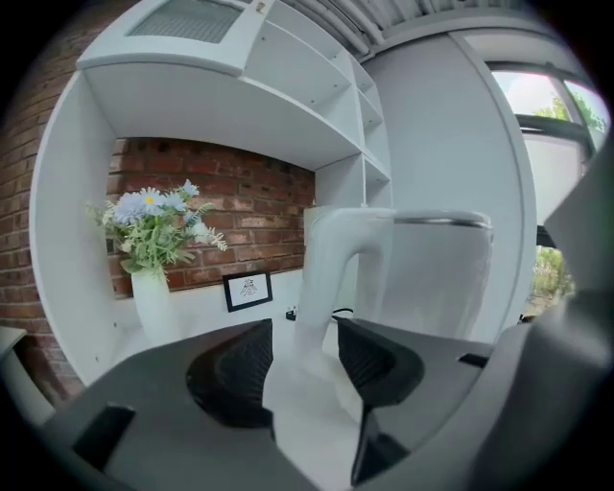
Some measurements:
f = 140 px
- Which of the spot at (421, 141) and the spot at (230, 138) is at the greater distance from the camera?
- the spot at (421, 141)
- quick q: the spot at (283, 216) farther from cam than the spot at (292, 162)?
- yes
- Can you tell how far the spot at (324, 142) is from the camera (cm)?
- 38.2 cm
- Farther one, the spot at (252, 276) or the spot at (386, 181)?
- the spot at (386, 181)
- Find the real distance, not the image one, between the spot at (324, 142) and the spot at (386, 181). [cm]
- 39.9 cm
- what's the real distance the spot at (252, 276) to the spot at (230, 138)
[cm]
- 43.0 cm
